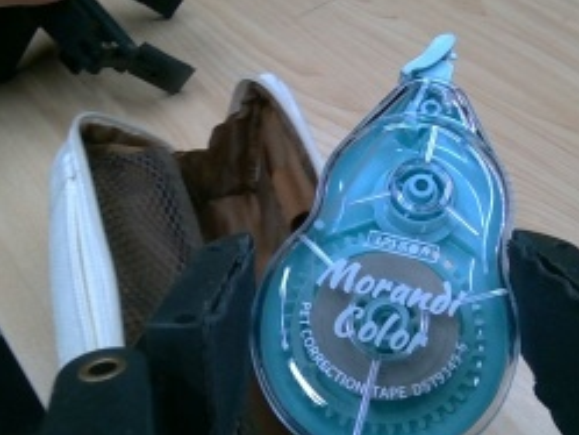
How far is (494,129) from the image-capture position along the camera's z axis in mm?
339

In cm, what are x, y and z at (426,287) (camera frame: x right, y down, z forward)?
(2.5, 1.2, 8.8)

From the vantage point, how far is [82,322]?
171mm

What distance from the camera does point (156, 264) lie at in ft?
0.70

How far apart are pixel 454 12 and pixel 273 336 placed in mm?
409

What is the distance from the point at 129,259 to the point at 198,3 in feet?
1.00

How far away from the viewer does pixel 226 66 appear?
39.1cm

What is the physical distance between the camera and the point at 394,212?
93 mm

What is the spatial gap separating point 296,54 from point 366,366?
345mm

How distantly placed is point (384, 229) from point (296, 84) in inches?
11.82

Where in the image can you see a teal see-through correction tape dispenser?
[384, 303]

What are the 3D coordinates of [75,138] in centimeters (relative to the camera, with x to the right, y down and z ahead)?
(-8.5, -3.2, 21.4)

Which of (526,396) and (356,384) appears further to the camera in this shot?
(526,396)

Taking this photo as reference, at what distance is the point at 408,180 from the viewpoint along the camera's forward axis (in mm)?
94

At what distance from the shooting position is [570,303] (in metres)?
0.07

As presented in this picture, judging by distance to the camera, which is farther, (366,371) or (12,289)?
(12,289)

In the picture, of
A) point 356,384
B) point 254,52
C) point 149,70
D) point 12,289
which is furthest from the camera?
point 254,52

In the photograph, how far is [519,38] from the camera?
39.7 centimetres
